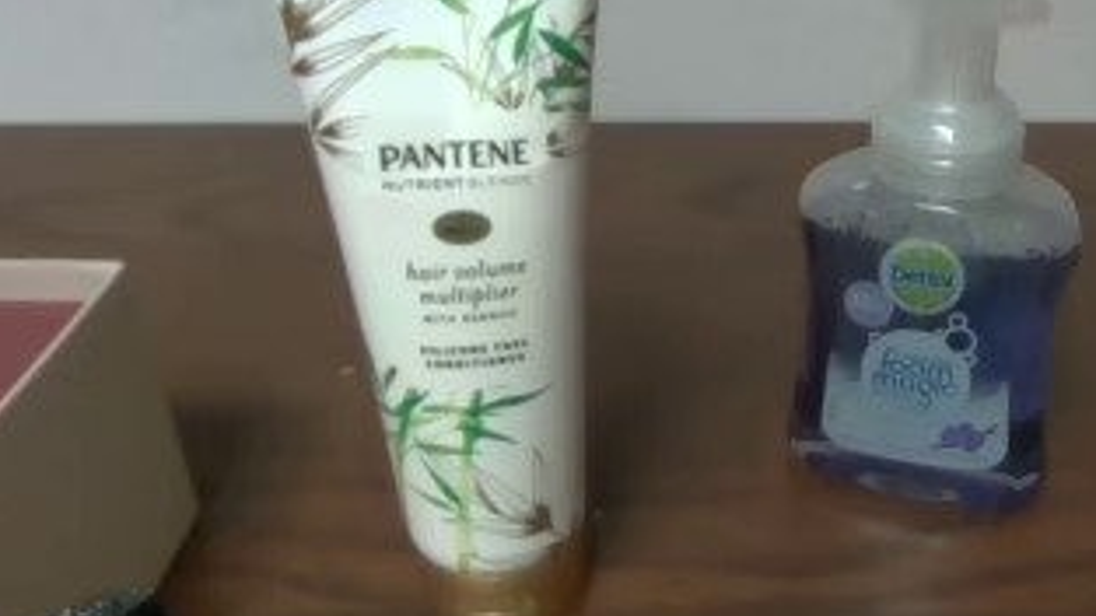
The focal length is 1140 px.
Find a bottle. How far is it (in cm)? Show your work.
Position in the image: (940, 225)
Edge pixels: (799, 204), (1079, 249)
Size in the image = √((1079 - 799)² + (249 - 204)²) = 284 px
True size ≈ 7.9 cm
Depth = focal length × true size / size in the image = 1140 × 7.9 / 284 = 31.7 cm
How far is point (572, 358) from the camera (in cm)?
28.3
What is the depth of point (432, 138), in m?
0.24
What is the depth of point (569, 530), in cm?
31.1
